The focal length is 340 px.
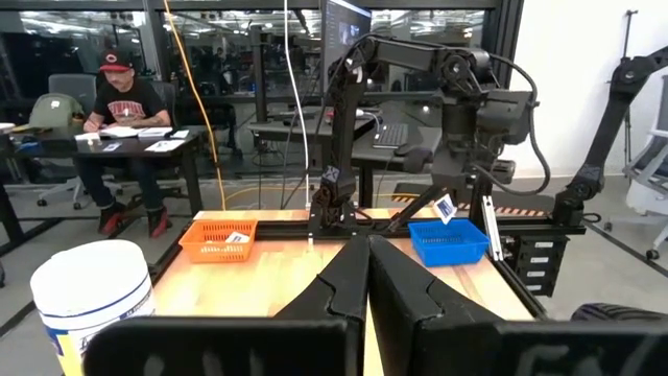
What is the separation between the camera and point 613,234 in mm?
2412

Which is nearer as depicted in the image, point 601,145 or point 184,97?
point 601,145

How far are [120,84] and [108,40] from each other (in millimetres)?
1278

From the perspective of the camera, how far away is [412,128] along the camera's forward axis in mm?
1620

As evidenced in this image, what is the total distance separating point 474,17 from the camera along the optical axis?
3.166 m

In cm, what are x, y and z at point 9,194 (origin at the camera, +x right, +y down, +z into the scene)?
(-316.9, 3.1, 324.2)

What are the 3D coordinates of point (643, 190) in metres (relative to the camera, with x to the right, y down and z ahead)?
(2.225, -0.007, 2.426)

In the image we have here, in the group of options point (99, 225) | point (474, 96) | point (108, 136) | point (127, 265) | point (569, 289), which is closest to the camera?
point (127, 265)

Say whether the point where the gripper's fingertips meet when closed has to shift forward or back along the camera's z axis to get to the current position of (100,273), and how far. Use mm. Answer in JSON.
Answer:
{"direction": "forward", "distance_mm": 279}

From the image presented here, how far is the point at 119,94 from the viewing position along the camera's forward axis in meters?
2.207

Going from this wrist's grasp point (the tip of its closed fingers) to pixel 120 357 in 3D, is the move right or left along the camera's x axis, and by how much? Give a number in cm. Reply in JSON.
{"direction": "left", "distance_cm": 3.3}

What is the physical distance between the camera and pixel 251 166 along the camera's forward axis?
349.8 centimetres

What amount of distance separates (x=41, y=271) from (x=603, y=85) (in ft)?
12.877

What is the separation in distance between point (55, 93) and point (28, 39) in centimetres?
82.2

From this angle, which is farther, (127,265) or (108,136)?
(108,136)

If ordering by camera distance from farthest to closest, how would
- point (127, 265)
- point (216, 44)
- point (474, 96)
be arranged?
point (216, 44), point (474, 96), point (127, 265)

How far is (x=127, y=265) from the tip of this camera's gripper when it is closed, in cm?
39.9

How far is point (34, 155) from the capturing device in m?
1.866

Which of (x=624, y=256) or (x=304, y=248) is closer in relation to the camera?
(x=304, y=248)

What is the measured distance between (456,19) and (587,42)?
3.669 ft

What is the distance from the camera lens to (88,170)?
89.36 inches

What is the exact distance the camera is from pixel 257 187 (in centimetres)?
320.4

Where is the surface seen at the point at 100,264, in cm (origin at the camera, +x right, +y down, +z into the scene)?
(-28.3, 8.8, 40.1)

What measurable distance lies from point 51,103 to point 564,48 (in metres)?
4.236

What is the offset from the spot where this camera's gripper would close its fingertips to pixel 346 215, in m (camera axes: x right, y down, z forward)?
(0.013, 0.042, 0.750)

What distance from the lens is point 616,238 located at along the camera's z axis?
2.349 m

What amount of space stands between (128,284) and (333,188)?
487 millimetres
